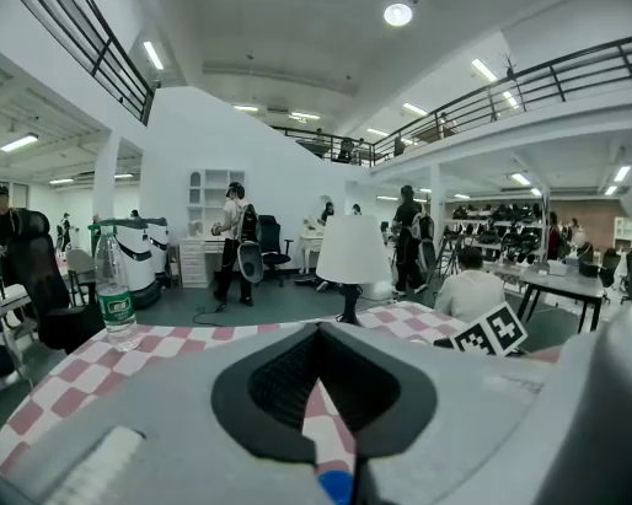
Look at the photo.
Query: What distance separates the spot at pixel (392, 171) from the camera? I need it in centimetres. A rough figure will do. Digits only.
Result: 457
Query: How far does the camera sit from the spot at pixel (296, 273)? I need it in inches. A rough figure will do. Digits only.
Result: 142
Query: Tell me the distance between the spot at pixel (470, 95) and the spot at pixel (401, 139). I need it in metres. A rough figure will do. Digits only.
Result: 2.62
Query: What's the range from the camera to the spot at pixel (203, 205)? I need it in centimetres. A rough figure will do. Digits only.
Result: 271
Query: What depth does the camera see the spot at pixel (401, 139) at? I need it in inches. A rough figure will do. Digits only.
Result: 187
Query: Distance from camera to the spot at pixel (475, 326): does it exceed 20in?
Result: No
